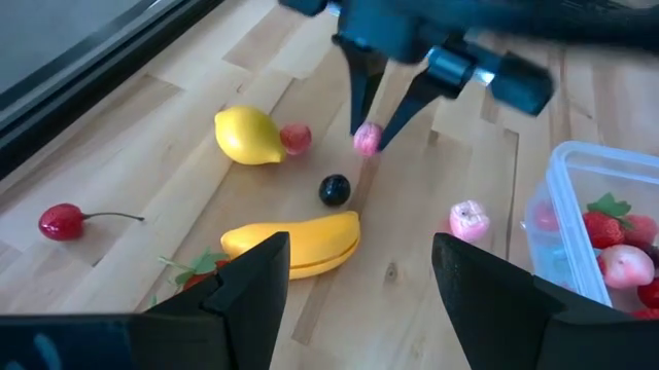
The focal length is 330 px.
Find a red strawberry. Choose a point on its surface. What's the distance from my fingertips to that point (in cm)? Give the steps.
Where the fingertips would meet: at (363, 246), depth ≈ 11.0 cm
Red strawberry: at (604, 229), depth ≈ 25.3 cm
Ahead = object depth − fingertip depth = 25.3 − 11.0 = 14.3 cm
Right of the fingertips ≈ 19.9 cm
Down from the fingertips ≈ 1.3 cm
Straight-line distance = √(ahead² + right² + down²) = √(14.3² + 19.9² + 1.3²) = 24.5 cm
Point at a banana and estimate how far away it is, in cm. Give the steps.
Pixel: (325, 235)
Edge pixels: (288, 223), (296, 278)
Size in the image = √((296 − 288)² + (278 − 223)²) = 56 px
True size ≈ 3.5 cm
Depth = focal length × true size / size in the image = 330 × 3.5 / 56 = 20.6 cm
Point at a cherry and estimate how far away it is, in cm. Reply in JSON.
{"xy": [63, 217], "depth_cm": 20.5}
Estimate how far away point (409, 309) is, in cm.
22.6
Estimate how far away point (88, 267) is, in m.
0.21
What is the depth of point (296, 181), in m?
0.27
